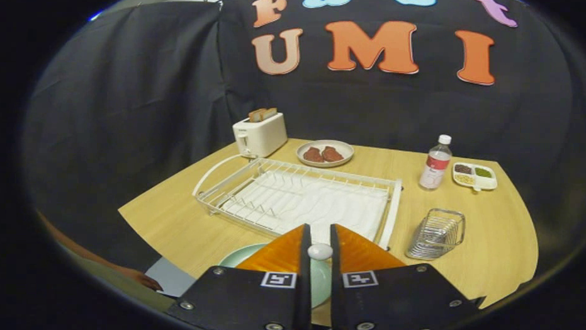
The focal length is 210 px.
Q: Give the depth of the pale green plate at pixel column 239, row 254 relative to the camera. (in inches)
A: 14.1 in
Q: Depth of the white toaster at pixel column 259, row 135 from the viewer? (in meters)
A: 0.709 m
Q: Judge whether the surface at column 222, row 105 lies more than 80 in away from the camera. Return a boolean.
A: False
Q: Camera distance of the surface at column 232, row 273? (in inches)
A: 2.9 in
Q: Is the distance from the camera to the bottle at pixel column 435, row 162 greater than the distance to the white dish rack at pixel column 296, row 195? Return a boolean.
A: False
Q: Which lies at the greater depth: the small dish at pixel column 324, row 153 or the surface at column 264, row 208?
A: The small dish at pixel column 324, row 153
